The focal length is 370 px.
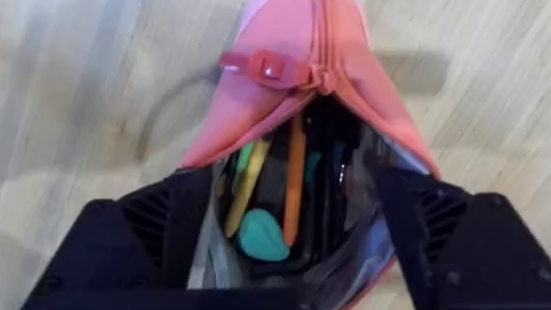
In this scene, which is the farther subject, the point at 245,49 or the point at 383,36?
the point at 383,36

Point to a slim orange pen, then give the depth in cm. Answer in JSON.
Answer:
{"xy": [295, 178], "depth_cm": 24.2}

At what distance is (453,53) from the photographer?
24.9 cm

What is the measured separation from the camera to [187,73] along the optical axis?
267 mm

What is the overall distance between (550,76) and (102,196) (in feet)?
1.134

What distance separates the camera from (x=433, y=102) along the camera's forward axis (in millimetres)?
259

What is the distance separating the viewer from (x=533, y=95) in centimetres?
25.2

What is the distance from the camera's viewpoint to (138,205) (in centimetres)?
15.2

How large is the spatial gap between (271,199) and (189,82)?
103 millimetres

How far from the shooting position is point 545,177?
10.55 inches

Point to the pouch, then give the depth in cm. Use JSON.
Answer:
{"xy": [308, 87], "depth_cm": 19.8}

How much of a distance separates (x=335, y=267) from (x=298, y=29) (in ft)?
0.527

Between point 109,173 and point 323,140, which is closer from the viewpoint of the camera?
point 323,140

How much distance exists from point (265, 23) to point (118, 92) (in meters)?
0.126

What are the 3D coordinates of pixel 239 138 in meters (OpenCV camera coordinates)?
(-0.020, -0.009, 0.201)

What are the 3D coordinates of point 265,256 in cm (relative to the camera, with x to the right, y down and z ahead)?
(-0.7, 7.3, 26.4)

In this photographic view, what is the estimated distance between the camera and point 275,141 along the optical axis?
0.816 feet

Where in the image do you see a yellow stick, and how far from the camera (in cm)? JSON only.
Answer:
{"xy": [245, 187], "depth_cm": 25.1}

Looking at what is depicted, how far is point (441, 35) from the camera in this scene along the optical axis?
0.807 feet
